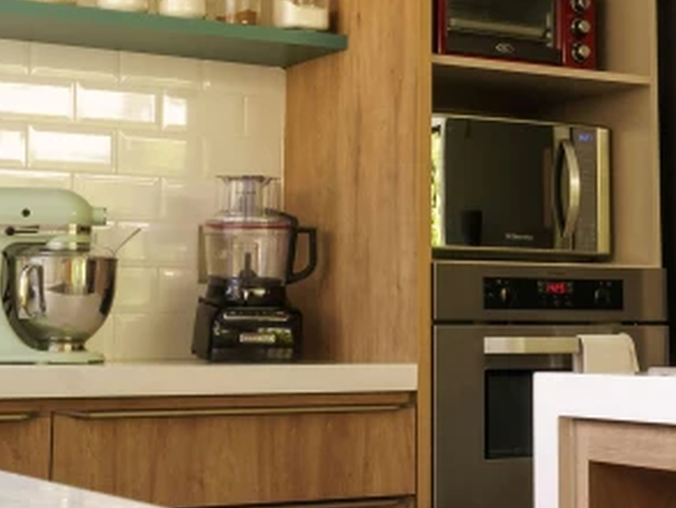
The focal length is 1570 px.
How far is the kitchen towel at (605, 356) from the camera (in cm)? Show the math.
Edge pixels: (577, 357), (638, 357)
Real size ~ 13.0 cm
Apparent size = 638 - 577 = 61 px
Distance from the camera = focal length * real size / apparent size = 1570 * 13.0 / 61 = 334.6 cm
